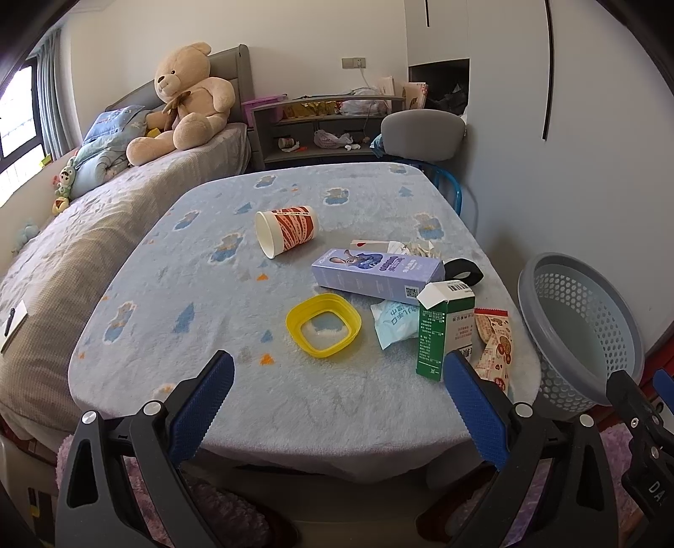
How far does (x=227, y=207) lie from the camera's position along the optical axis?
52.8cm

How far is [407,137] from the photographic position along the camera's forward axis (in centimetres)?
86.3

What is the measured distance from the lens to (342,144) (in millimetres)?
1270

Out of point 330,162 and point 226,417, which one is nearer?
point 226,417

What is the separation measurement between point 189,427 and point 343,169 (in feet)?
2.231

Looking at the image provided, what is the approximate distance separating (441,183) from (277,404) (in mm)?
1285

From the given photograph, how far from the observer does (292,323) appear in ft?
0.898

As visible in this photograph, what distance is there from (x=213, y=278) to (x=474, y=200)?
995mm

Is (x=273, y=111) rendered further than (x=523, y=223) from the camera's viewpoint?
Yes

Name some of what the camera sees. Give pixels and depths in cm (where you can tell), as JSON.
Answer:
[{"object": "shelf", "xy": [324, 122], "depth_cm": 139.8}, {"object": "tipped paper cup", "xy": [287, 230], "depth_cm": 34.8}, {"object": "pale wrapper", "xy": [394, 323], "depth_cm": 25.1}, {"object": "blue-clothed table", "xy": [177, 270], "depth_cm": 37.9}, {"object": "black ring", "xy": [464, 270]}, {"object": "teddy bear", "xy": [185, 101], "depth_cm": 108.4}]

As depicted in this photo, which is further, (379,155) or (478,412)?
(379,155)

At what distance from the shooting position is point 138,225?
23.24 inches

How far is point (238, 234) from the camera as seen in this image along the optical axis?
44.0 cm

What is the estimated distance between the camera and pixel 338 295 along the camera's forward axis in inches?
11.44

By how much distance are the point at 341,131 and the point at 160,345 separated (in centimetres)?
159.5

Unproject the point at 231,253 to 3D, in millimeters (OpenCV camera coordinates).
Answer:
(-175, -55, 395)

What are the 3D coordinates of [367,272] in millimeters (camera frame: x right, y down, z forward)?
(29, -15, 264)

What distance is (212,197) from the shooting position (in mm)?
586
